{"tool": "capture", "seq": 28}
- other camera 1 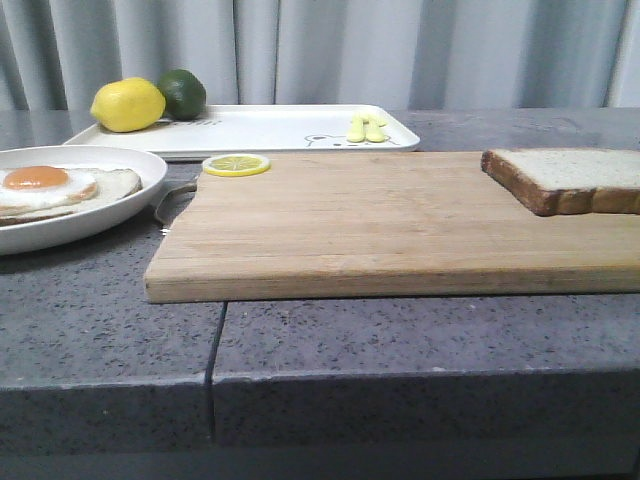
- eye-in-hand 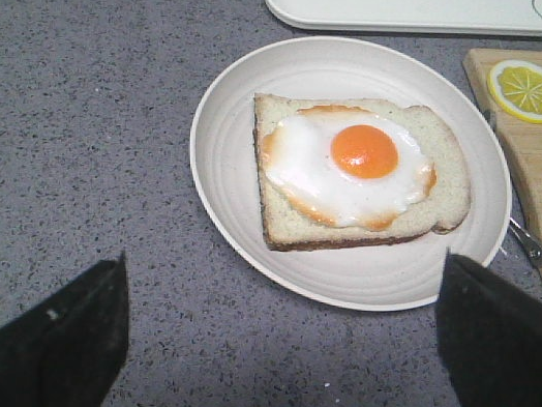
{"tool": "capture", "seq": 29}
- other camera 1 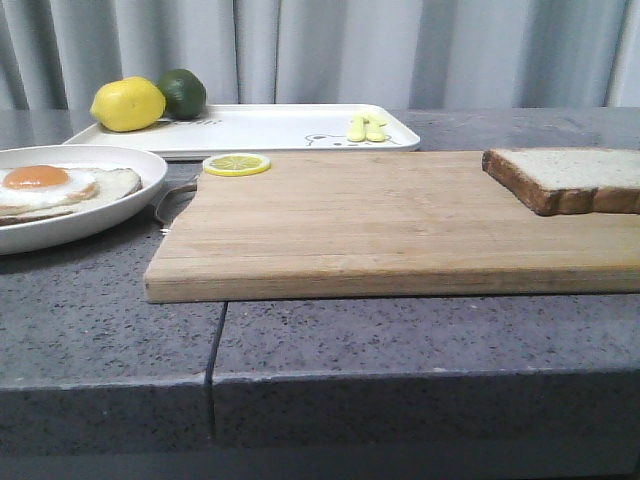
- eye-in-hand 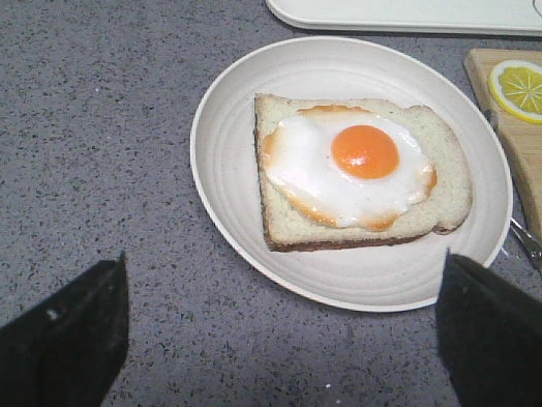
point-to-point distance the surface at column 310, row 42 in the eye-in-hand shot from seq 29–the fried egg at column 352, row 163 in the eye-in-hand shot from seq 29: 11 cm
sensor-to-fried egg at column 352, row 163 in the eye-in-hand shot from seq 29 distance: 30 cm
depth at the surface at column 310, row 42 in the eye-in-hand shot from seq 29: 35 cm
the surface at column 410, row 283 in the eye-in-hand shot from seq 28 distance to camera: 29 cm
